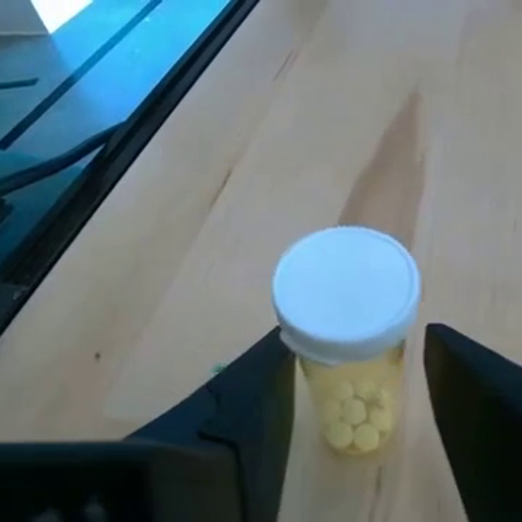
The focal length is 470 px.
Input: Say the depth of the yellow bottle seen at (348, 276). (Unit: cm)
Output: Estimated at 8 cm.
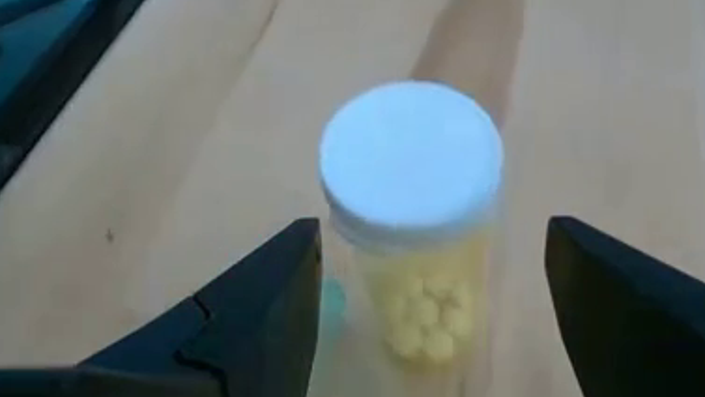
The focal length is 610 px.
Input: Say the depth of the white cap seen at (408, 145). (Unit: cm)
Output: Estimated at 9 cm.
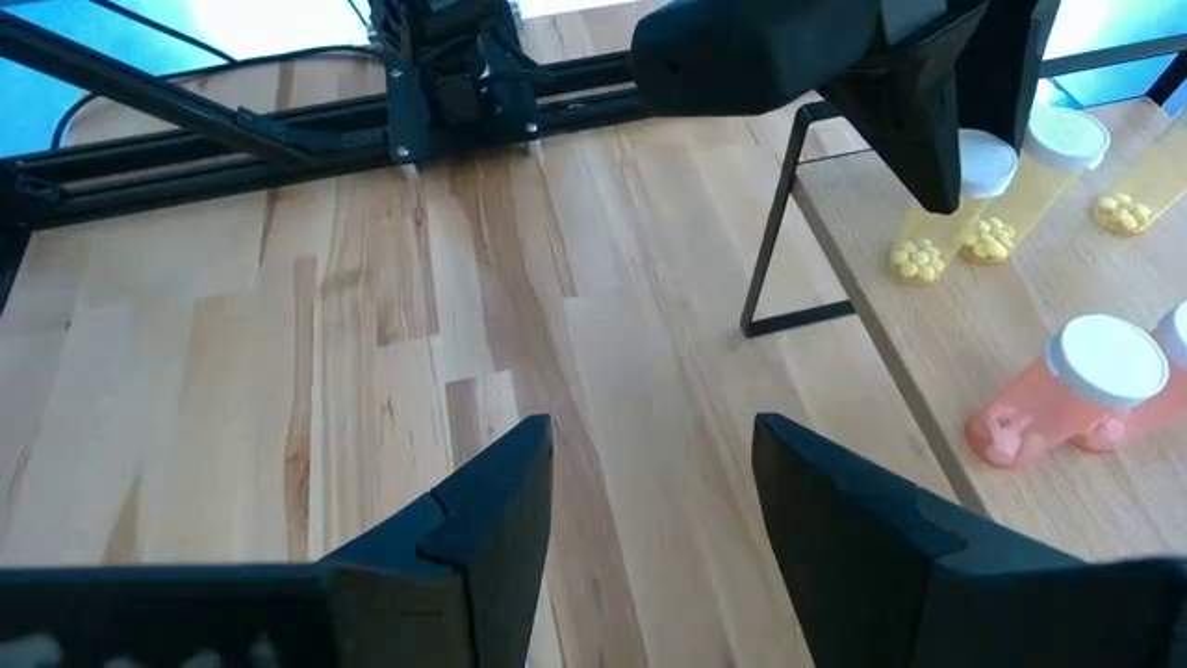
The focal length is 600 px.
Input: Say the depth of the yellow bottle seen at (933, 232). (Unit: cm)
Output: Estimated at 23 cm.
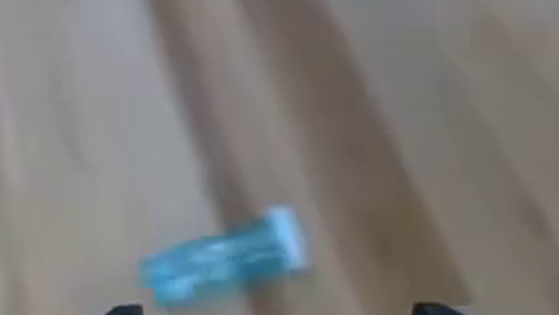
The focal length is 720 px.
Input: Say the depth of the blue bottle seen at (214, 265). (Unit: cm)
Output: Estimated at 30 cm.
